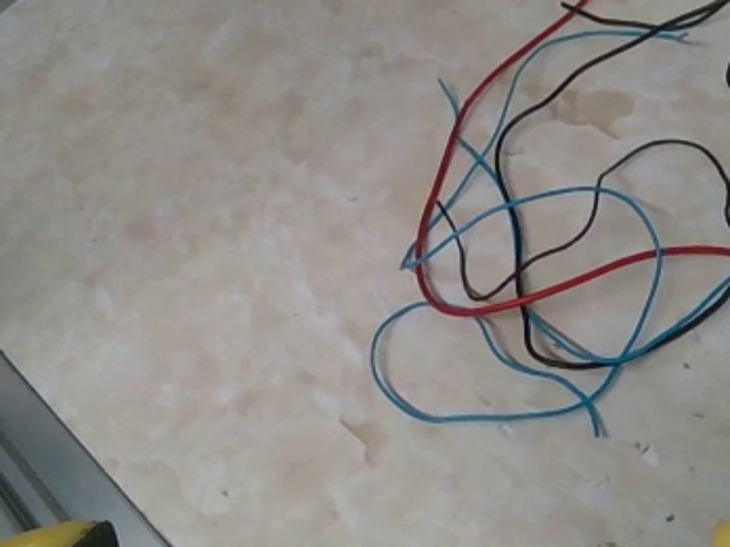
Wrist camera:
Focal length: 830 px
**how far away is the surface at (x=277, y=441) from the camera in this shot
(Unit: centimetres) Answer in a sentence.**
In camera coordinates, the surface at (x=277, y=441) has a depth of 36.2 cm.

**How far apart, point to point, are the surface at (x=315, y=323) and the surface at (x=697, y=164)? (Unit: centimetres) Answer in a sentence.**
In the real scene, the surface at (x=315, y=323) and the surface at (x=697, y=164) are separated by 18.7 cm, point to point.

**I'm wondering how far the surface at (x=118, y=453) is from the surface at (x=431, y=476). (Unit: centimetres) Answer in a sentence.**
The actual distance between the surface at (x=431, y=476) and the surface at (x=118, y=453) is close to 15.4 cm.

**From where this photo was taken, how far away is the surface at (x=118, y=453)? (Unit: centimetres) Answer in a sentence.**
From the viewpoint of this photo, the surface at (x=118, y=453) is 39.0 cm away.

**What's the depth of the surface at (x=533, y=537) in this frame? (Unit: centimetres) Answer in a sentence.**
In this image, the depth of the surface at (x=533, y=537) is roughly 29.7 cm.

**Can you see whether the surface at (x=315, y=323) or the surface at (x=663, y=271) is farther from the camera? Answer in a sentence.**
Looking at the surface at (x=315, y=323) and the surface at (x=663, y=271), the one further back is the surface at (x=315, y=323).

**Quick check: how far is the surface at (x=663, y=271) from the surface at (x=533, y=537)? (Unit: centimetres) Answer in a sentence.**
Measured point to point, the surface at (x=663, y=271) and the surface at (x=533, y=537) are 12.1 cm apart.

